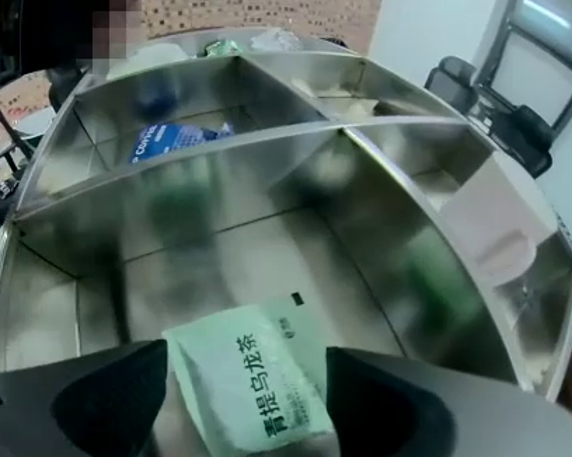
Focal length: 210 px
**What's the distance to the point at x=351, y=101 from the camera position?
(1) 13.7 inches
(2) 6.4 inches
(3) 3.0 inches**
(1) 13.7 inches

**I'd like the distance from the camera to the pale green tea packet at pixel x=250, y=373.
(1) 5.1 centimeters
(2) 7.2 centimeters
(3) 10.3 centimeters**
(3) 10.3 centimeters

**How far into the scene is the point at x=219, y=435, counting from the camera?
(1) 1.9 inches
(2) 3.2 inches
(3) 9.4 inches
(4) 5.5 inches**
(2) 3.2 inches

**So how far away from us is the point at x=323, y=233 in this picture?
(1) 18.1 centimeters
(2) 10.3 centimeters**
(1) 18.1 centimeters

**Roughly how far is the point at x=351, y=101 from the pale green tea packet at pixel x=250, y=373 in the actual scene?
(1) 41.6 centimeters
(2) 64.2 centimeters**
(1) 41.6 centimeters

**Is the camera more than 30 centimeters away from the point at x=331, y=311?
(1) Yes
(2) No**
(2) No

